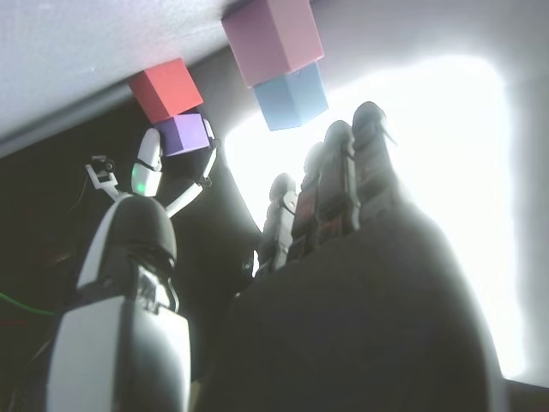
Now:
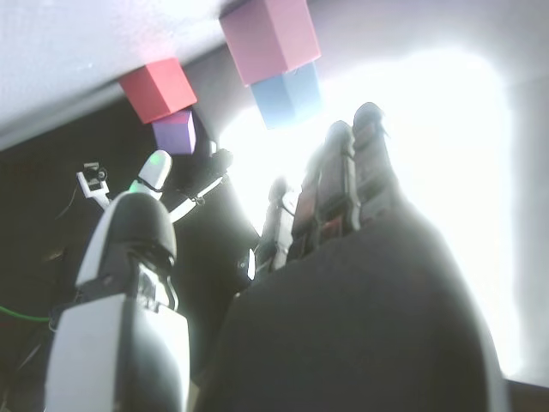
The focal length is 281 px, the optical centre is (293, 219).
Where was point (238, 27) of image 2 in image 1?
[241, 28]
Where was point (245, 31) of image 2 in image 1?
[248, 32]
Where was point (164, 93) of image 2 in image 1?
[168, 96]
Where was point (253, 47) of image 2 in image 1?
[256, 48]
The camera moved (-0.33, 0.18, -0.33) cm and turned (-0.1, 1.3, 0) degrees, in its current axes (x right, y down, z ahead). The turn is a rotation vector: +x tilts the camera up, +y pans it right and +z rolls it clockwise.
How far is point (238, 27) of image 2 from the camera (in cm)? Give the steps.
Same point in image 1: (241, 28)
Lens distortion: small
Without the rotation = (241, 28) rotated by (0.1, -1.3, 0) degrees = (234, 26)
Parallax in x = 234 - 238 = -4 px, too small to triangulate
Estimated depth ≈ 26.9 cm
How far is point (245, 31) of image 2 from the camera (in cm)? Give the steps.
Same point in image 1: (248, 32)
Lens distortion: small
Without the rotation = (248, 32) rotated by (0.1, -1.3, 0) degrees = (241, 31)
Parallax in x = 241 - 245 = -4 px, too small to triangulate
Estimated depth ≈ 26.8 cm
